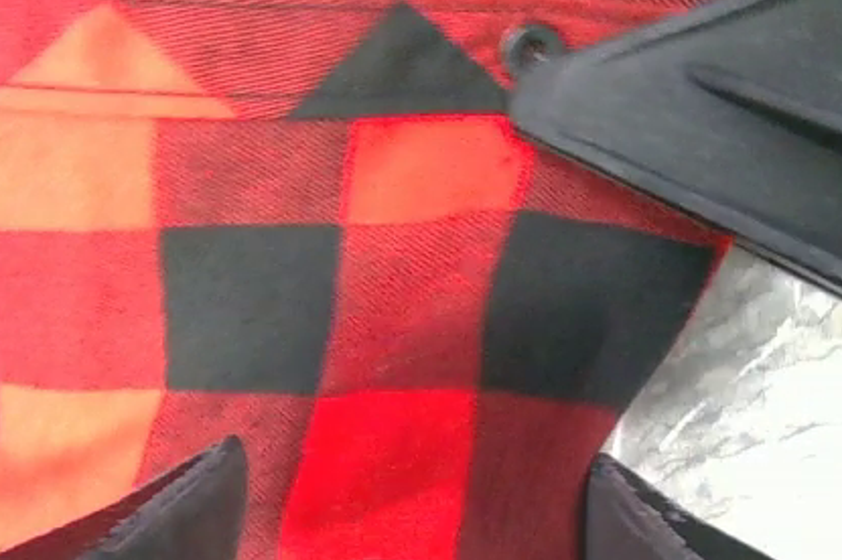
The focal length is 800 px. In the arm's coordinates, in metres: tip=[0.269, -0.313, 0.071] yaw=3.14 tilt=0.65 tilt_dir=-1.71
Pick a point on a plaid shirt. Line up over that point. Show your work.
Plaid shirt: at (171, 161)
Spot straight below the gripper: (399, 398)
Offset right in the image ~ -0.051 m
Offset up in the image ~ 0.056 m
Image right, in the arm's axes = (cos(yaw), sin(yaw)) = (cos(3.14), sin(3.14)) = (-1.000, 0.002)
Image up, in the arm's axes = (-sin(yaw), cos(yaw)) = (-0.002, -1.000)
Move = offset right * image right + offset up * image up = -0.051 * (-1.000, 0.002) + 0.056 * (-0.002, -1.000) = (0.051, -0.056) m
Target = tip + move = (0.269, -0.313) + (0.051, -0.056) = (0.320, -0.369) m
Length of the move = sqrt(0.051**2 + (-0.056)**2) = 0.076 m
Already lined up (within 0.02 m)? 0.076 >= 0.02, so no
